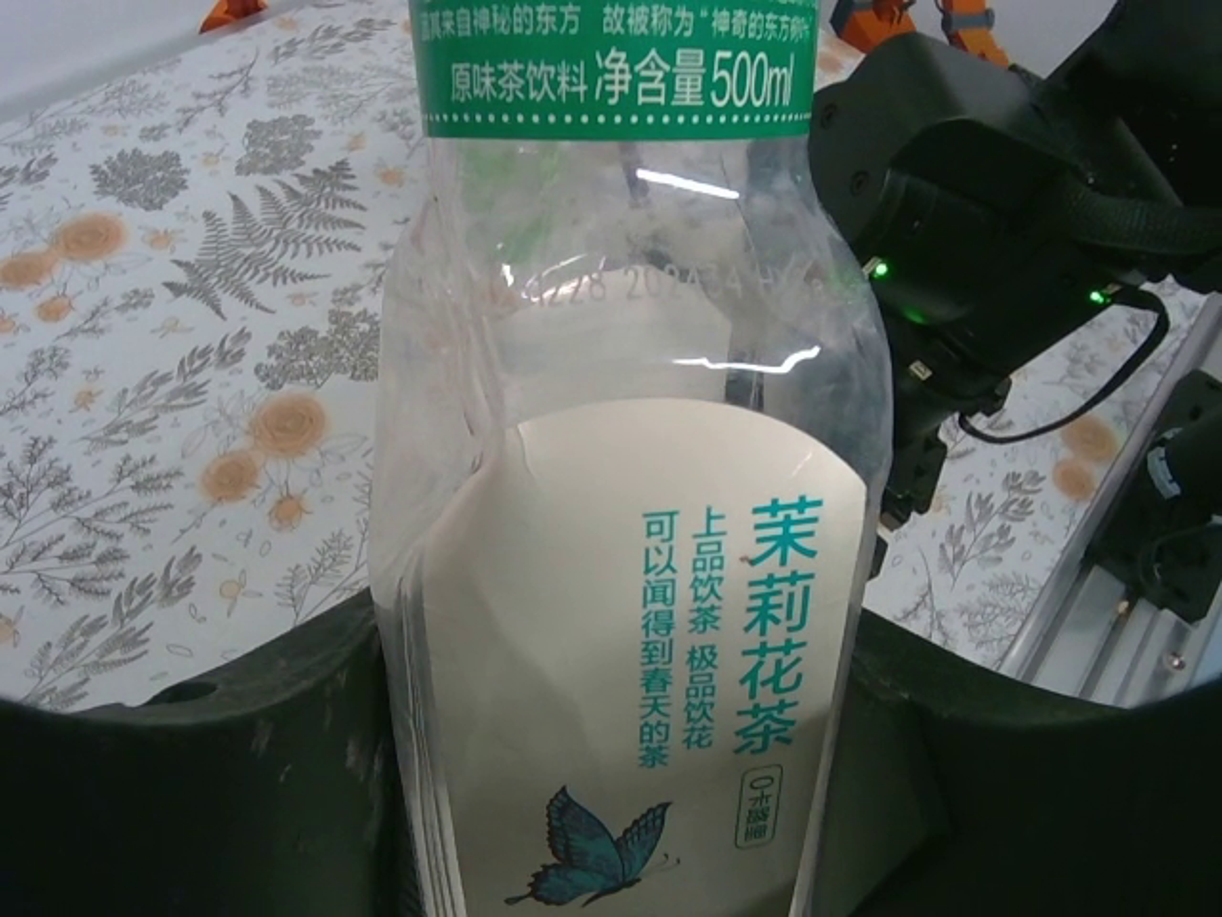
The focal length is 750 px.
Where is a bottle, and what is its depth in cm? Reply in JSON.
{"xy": [634, 386], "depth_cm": 6.4}
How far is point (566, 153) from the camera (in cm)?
6.7
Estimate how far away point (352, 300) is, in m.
0.470
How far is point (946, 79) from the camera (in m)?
0.184
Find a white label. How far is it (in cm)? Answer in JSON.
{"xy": [638, 574], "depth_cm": 6.8}
